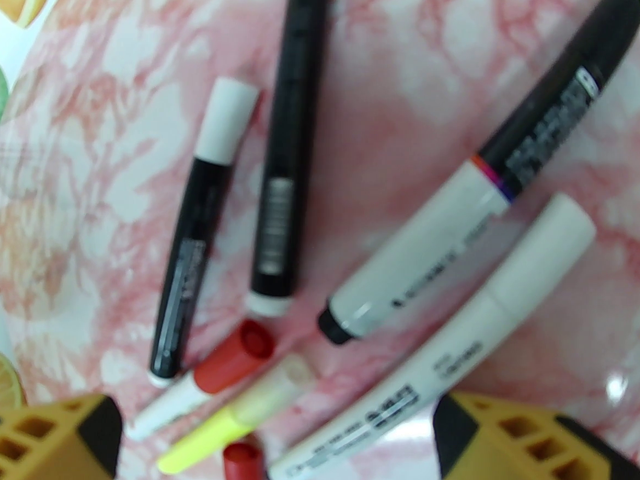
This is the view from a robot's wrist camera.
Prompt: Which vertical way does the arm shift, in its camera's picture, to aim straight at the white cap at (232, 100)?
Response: up

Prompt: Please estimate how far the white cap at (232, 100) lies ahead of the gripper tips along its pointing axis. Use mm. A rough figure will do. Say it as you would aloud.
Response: eighty-one millimetres

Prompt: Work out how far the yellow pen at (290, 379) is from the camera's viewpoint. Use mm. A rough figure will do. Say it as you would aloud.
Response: one hundred twenty millimetres

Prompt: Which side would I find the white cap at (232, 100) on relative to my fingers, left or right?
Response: left

